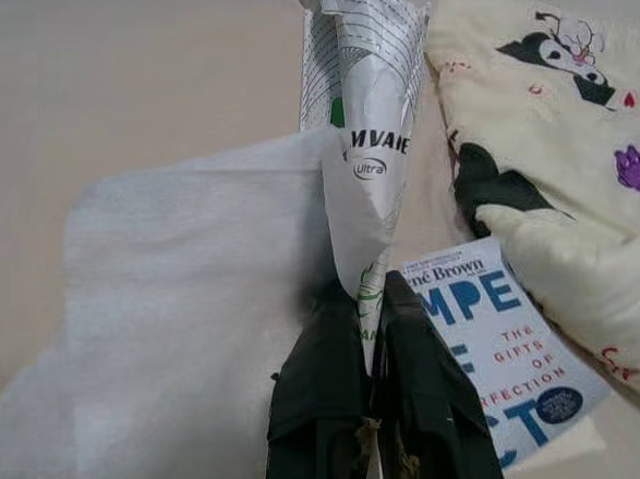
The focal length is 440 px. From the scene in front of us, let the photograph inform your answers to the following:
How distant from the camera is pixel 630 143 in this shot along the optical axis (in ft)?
1.903

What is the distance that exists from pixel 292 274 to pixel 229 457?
3.6cm

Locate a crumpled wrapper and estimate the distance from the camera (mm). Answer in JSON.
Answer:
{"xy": [365, 124], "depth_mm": 80}

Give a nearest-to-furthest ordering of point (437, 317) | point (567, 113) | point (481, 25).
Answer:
1. point (437, 317)
2. point (567, 113)
3. point (481, 25)

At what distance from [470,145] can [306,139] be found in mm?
483

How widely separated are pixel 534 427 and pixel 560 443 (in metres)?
0.036

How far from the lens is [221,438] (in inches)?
3.24

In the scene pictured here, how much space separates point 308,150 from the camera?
3.31 inches

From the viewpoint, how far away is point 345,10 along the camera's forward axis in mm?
85

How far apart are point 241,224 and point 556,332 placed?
394 millimetres

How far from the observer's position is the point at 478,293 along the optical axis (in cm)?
40.9

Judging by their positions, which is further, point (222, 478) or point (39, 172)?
point (39, 172)

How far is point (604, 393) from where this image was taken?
1.024ft

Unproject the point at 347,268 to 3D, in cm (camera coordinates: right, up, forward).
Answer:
(0.5, -0.5, 8.1)

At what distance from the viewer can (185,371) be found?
0.082 m

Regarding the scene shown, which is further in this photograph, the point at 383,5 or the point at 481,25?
the point at 481,25

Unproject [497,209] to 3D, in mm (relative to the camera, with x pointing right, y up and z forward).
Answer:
(180, 30, 451)

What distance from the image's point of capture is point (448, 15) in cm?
74.9
